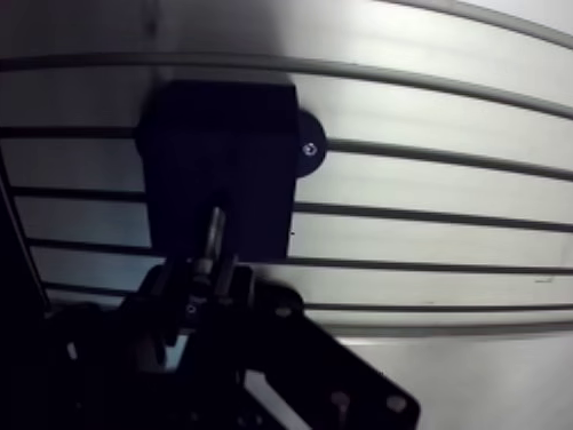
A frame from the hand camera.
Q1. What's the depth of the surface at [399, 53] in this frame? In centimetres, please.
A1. That's 23.9cm.

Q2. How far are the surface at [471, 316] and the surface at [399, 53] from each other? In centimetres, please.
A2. About 26.3cm.

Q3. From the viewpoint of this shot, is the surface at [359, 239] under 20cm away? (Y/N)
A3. N.

